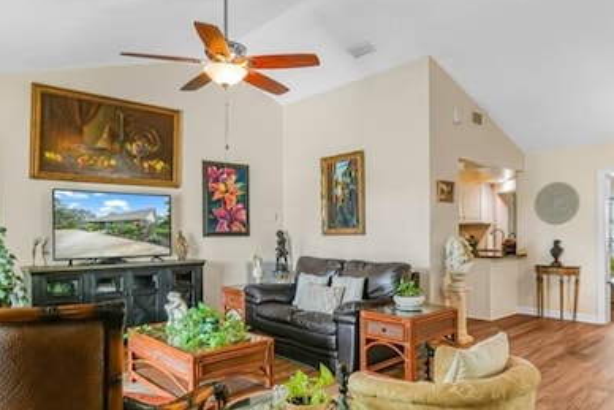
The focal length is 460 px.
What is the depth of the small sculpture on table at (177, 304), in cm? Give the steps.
Opposite edges: (173, 290), (173, 320)
Physical size: about 23.5 cm
Size in pixels = 320 - 290 = 30 px
Depth = focal length * physical size / size in pixels = 460 * 23.5 / 30 = 360.3 cm
